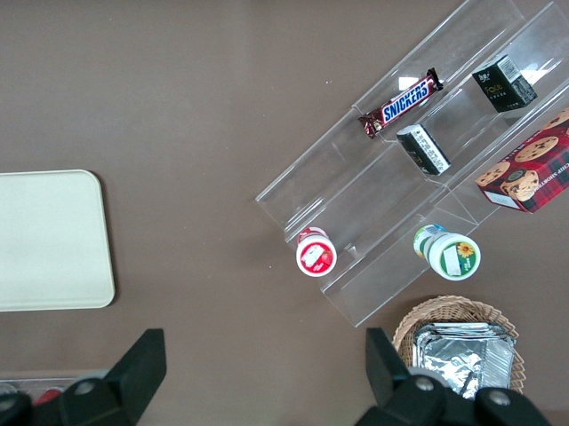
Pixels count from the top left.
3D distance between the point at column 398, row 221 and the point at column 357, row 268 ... 110 millimetres.
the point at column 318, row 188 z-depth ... 618 millimetres.
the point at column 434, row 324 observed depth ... 613 millimetres.
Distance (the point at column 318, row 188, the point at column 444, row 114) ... 240 millimetres.
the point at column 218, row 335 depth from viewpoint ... 667 millimetres.
